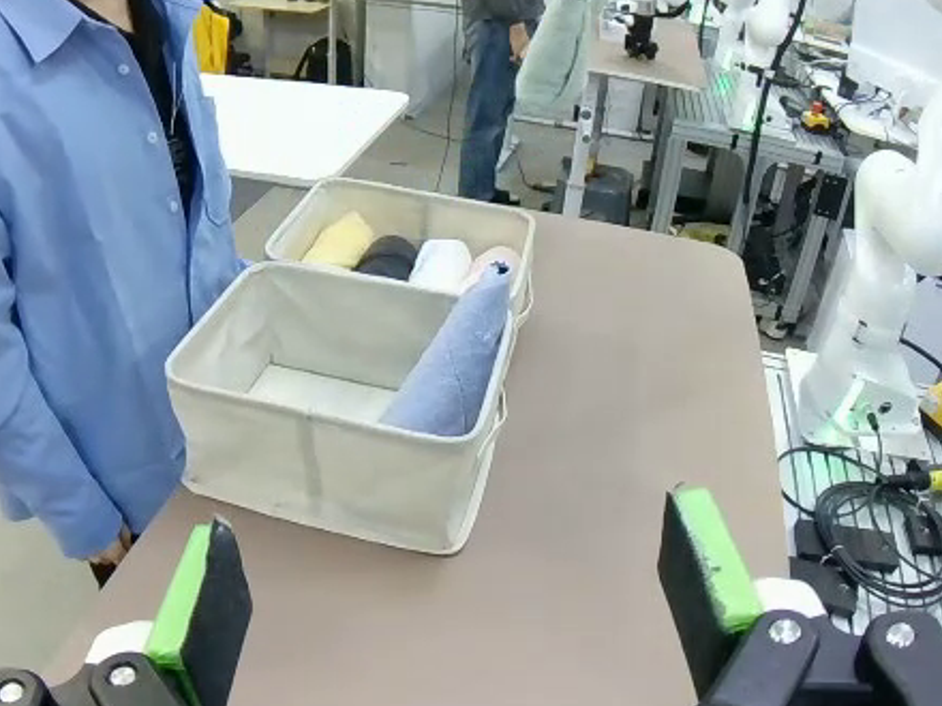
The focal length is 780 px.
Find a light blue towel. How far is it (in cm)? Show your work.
Location: (442, 398)
Endpoints: (434, 341), (491, 376)
Apparent size = sqrt((491 - 434)^2 + (376 - 341)^2) = 67 px
Real size ≈ 6.1 cm
Depth = focal length * real size / apparent size = 780 * 6.1 / 67 = 71.0 cm
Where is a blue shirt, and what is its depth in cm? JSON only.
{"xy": [52, 270], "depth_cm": 68.8}
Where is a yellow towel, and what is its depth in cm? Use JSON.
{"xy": [345, 240], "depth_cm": 98.3}
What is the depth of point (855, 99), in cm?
233.1
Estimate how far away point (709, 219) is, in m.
3.17
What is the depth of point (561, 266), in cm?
111.7
